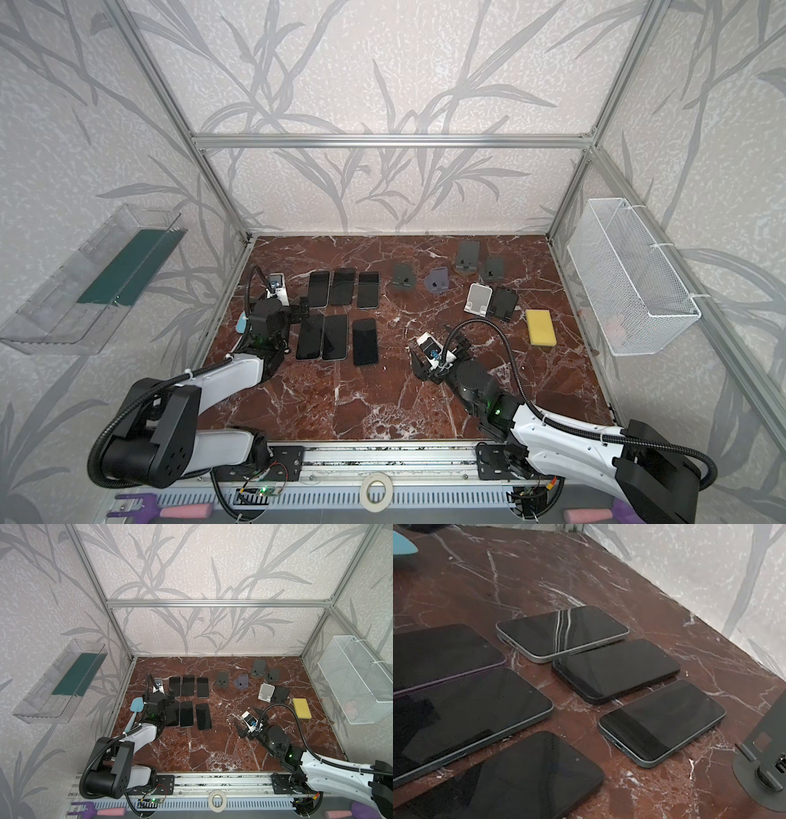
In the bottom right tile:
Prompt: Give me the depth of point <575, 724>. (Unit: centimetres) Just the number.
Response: 40.0

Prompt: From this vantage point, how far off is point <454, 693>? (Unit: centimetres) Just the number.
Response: 39.3

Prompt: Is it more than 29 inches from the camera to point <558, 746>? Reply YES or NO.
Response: NO

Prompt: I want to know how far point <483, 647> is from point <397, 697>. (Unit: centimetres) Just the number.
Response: 9.5

